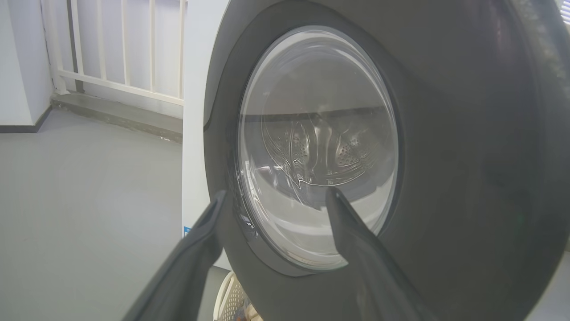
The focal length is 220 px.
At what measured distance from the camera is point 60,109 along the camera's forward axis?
144.1cm

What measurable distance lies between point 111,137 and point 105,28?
67.3 centimetres

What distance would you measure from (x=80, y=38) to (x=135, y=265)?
1.589 m

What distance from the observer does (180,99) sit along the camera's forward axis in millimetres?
1388

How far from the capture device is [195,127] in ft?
1.532

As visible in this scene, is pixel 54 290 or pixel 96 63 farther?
pixel 96 63

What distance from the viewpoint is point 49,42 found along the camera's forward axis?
1.302 metres

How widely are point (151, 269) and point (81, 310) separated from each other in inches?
6.36

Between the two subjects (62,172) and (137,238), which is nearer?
(137,238)

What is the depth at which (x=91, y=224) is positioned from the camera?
2.274ft

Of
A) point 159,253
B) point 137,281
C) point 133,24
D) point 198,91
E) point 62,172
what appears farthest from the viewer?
point 133,24

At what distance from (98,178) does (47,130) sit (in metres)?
0.614

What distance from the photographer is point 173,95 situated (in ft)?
4.606

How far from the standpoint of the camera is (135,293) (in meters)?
0.531

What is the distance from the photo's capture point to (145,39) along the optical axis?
1.271m

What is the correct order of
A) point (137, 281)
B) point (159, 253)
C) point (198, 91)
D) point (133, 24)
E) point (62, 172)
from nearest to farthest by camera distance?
1. point (198, 91)
2. point (137, 281)
3. point (159, 253)
4. point (62, 172)
5. point (133, 24)

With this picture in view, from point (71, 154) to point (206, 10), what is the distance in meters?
1.102

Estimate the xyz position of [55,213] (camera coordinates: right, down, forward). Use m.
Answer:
(-0.761, 0.133, 0.692)

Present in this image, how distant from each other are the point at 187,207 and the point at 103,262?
30.0 cm

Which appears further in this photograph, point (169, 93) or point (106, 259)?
point (169, 93)

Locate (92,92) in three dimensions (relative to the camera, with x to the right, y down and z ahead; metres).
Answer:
(-1.423, -0.596, 1.563)

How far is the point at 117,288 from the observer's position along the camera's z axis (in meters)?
0.538

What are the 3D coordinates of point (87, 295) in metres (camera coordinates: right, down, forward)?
(-0.477, 0.295, 0.506)
